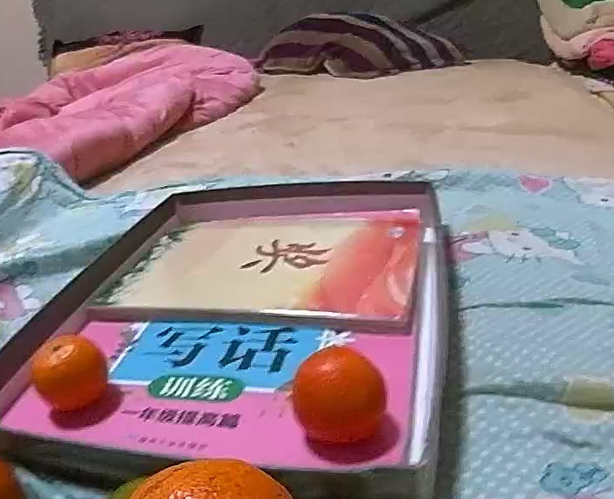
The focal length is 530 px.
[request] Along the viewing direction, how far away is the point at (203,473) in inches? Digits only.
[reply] 3.9
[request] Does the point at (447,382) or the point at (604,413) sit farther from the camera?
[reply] point at (447,382)
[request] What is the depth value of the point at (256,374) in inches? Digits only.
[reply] 10.2
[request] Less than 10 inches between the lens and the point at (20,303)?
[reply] nope
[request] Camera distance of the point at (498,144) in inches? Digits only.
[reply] 25.8
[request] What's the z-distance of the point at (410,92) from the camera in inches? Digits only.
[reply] 42.7
